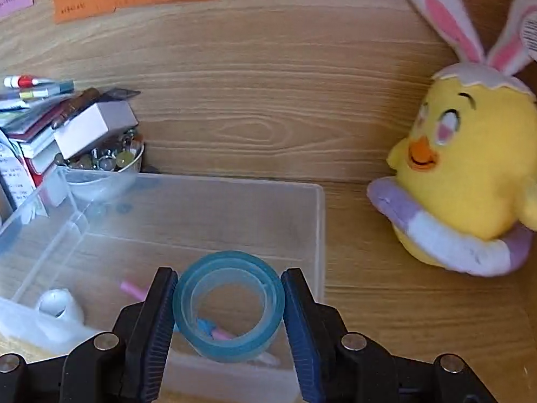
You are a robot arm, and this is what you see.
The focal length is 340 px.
Q: The yellow plush chick at (463, 200) is the target. Which way does the blue tape roll at (213, 271) have to move in the image to reach it, right or left?
A: Right.
Q: Quick check: is the blue tape roll at (213, 271) more than 6 cm wide?
A: No.
Q: Is the yellow plush chick at (463, 200) farther from or closer to the camera than the blue tape roll at (213, 271)? State which.
A: Farther.
